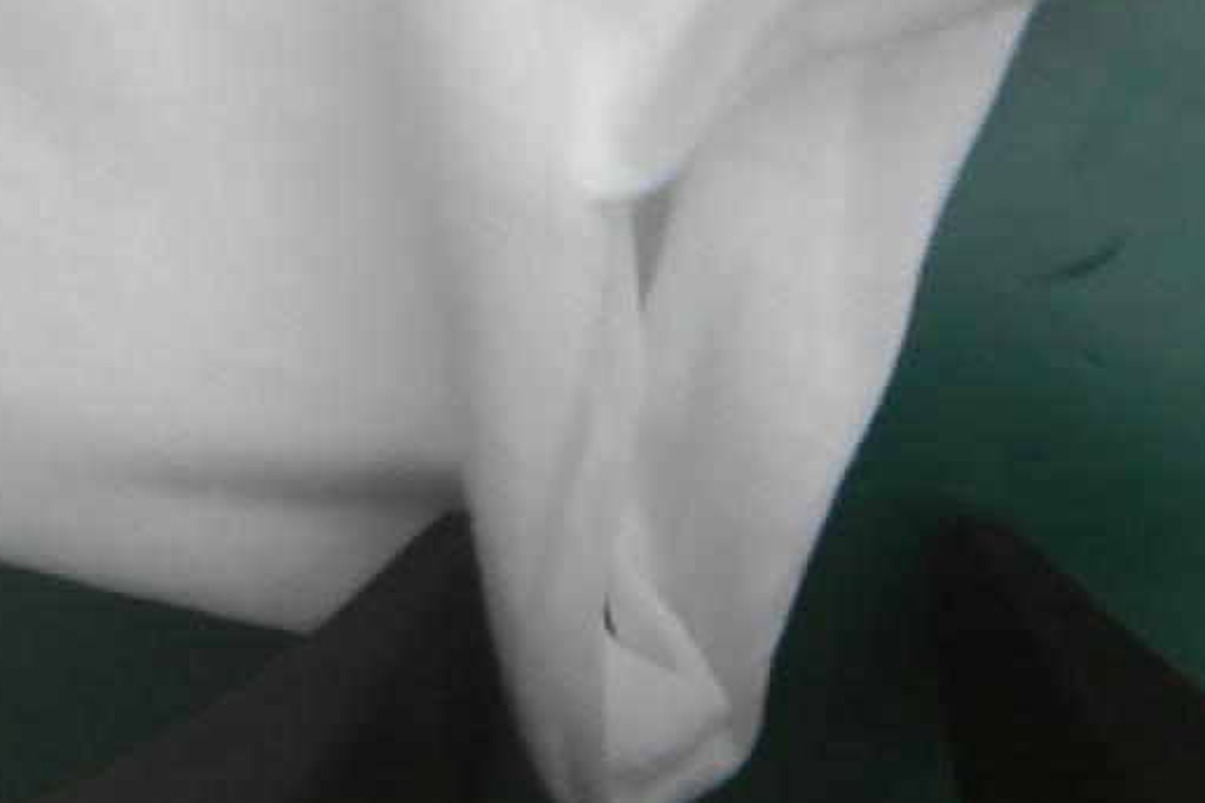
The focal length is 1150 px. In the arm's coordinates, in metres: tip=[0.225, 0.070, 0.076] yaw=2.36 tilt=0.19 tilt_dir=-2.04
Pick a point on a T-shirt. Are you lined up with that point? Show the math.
T-shirt: at (668, 675)
Where the gripper would land: (724, 598)
Offset right in the image ~ -0.004 m
Offset up in the image ~ -0.001 m
Image right, in the arm's axes = (cos(yaw), sin(yaw)) = (cos(2.36), sin(2.36)) = (-0.710, 0.704)
Image up, in the arm's axes = (-sin(yaw), cos(yaw)) = (-0.704, -0.710)
Move = offset right * image right + offset up * image up = -0.004 * (-0.710, 0.704) + (-0.001) * (-0.704, -0.710) = (0.004, -0.002) m
Goal = tip + move = (0.225, 0.070) + (0.004, -0.002) = (0.229, 0.068) m
Length of the move = sqrt(0.004**2 + (-0.002)**2) = 0.004 m
Lined up (within 0.02 m)? 0.004 < 0.02, so yes
